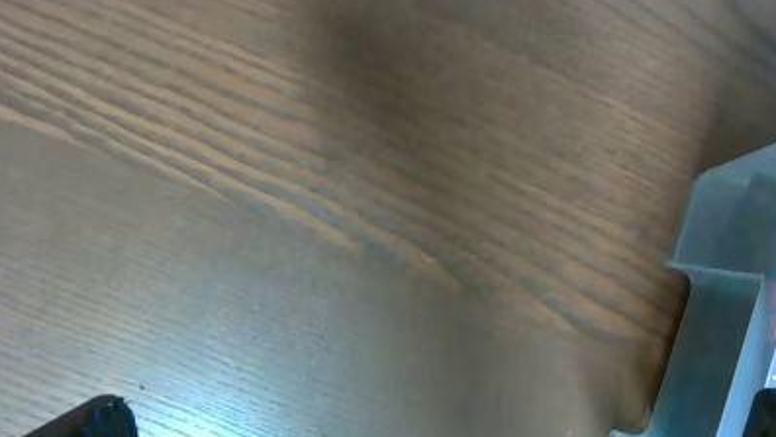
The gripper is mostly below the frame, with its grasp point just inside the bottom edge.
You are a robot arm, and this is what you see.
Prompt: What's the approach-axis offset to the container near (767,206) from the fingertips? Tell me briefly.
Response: About 8.6 inches along the axis.

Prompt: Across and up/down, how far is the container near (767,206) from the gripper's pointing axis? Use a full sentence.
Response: Move the gripper 6.9 inches to the right and 2.8 inches down.

